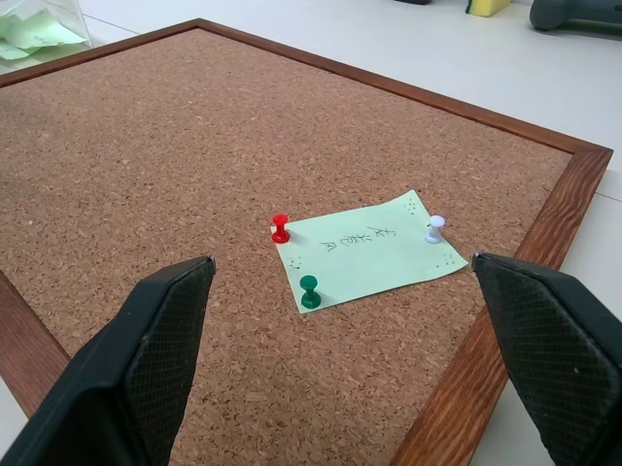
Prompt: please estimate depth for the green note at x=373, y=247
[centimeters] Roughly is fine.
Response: Approximately 17 cm.

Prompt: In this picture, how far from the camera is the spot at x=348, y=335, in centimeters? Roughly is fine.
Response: Approximately 14 cm.

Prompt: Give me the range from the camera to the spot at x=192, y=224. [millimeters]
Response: It's about 183 mm away.

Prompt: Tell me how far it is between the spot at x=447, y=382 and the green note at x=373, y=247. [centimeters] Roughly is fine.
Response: About 7 cm.

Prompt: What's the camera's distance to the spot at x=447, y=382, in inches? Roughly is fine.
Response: 5 in, roughly.

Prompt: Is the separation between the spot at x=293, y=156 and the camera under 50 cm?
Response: Yes.

